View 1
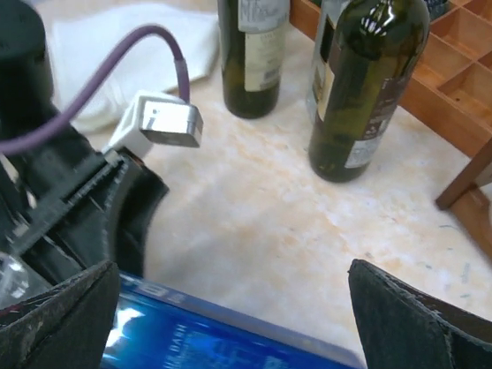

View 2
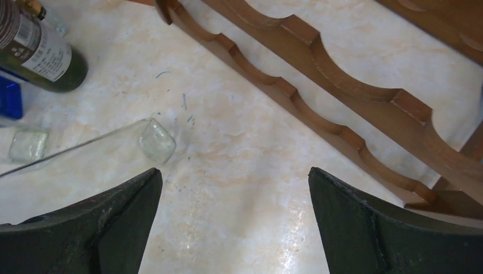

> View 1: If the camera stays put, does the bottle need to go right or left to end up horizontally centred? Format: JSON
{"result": "left"}
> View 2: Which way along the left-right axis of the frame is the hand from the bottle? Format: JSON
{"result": "right"}
